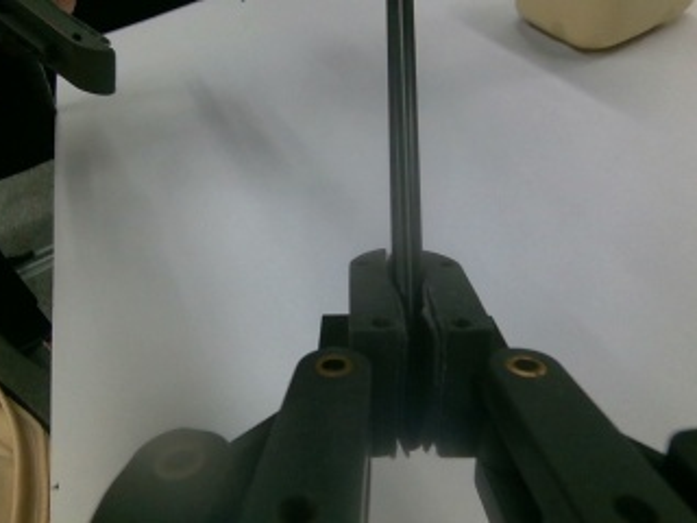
What depth would a depth sensor at the camera report for the spot at (x=506, y=96)?

10.2 inches

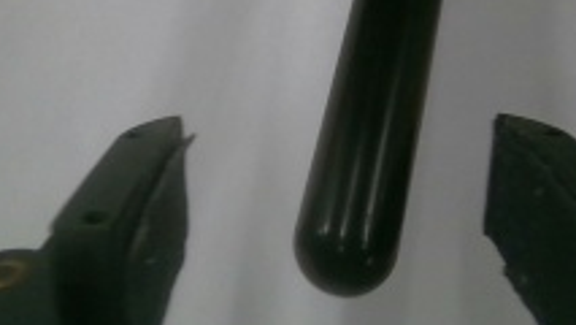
What depth would a depth sensor at the camera report for the spot at (x=139, y=280)?

2.9 inches

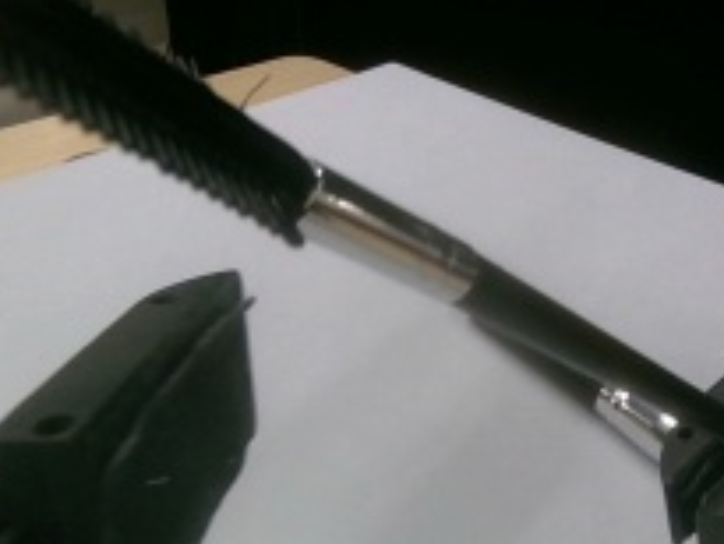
What depth would a depth sensor at the camera report for the spot at (x=44, y=309)?

13.3 inches

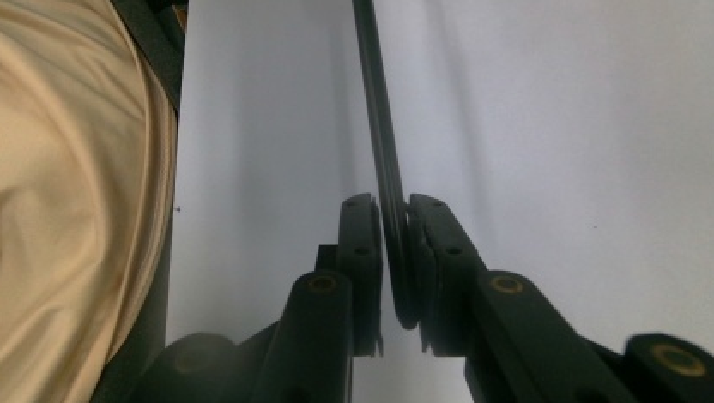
What depth would a depth sensor at the camera report for the spot at (x=625, y=220)?

5.5 inches

